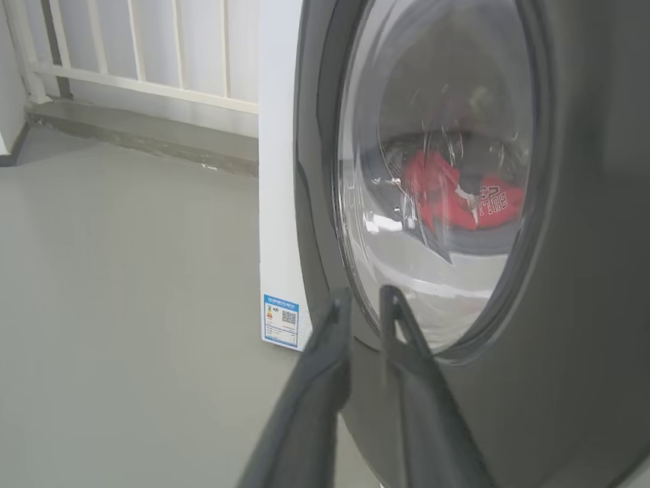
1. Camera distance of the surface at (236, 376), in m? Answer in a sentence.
The surface at (236, 376) sits 0.685 m from the camera.
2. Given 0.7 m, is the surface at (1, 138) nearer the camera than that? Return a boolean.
False
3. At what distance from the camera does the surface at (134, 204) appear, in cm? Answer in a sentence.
The range from the camera to the surface at (134, 204) is 124.5 cm.
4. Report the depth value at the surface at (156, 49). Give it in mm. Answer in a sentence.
The surface at (156, 49) lies at roughly 1508 mm from the camera.
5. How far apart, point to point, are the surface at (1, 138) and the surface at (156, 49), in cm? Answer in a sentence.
From the surface at (1, 138) to the surface at (156, 49) it is 62.5 cm.
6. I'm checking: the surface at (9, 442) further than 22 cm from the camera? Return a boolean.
True
